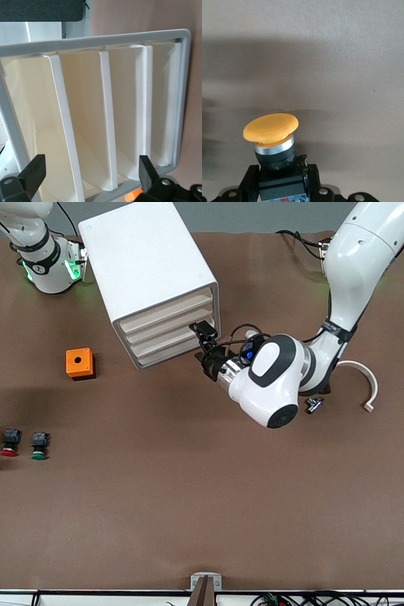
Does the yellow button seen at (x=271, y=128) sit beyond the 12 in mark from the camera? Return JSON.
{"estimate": false}
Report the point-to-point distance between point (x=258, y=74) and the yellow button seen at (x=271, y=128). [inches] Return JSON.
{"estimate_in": 1.9}
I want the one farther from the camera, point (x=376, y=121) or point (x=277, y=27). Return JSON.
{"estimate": "point (x=376, y=121)"}
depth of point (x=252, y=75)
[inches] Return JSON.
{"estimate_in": 6.5}
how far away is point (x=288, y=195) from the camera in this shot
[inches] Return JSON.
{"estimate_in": 5.7}
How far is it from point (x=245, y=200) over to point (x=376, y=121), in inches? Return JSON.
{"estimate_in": 4.9}
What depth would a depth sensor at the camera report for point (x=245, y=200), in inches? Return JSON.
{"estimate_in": 4.7}
